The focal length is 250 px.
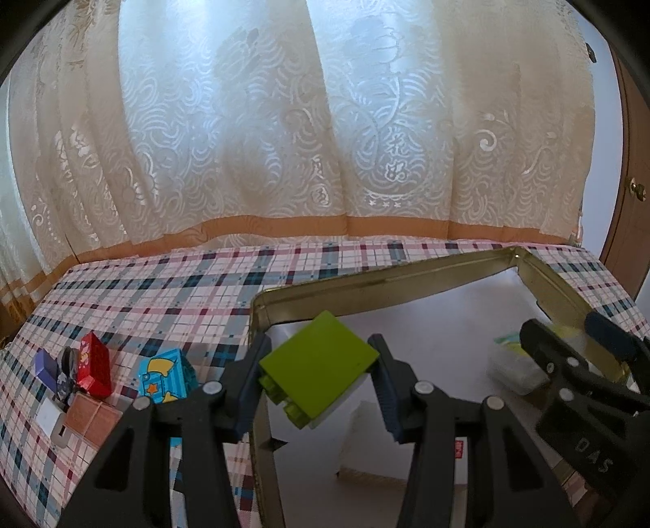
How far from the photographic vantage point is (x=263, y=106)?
0.231 metres

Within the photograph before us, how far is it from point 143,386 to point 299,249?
0.802 feet

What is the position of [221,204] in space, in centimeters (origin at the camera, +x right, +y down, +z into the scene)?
(-14.2, -10.9, 33.7)

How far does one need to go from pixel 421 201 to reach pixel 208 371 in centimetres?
31.1

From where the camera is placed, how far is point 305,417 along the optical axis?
0.082 metres

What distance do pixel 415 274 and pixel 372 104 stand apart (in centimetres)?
19.4

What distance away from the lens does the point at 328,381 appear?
0.286 feet

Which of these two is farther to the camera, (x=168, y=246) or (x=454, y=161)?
(x=168, y=246)

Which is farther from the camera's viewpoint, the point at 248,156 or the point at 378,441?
the point at 248,156

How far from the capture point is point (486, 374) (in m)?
0.149

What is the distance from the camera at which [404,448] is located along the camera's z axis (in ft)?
0.317

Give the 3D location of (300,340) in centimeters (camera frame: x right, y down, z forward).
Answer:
(-0.7, 2.5, 9.8)

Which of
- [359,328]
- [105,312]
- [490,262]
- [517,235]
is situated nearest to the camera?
[359,328]

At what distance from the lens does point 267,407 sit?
0.145m

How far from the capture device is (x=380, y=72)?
7.76 inches

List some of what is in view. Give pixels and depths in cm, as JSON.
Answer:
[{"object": "lime-green toy block", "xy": [321, 358], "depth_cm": 9.3}, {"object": "plaid tablecloth", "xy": [163, 293], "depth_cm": 27.1}, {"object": "shallow gold tin box", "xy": [386, 276], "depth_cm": 19.8}]

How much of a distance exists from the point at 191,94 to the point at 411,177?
31.5 cm

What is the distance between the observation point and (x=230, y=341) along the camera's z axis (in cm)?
20.8
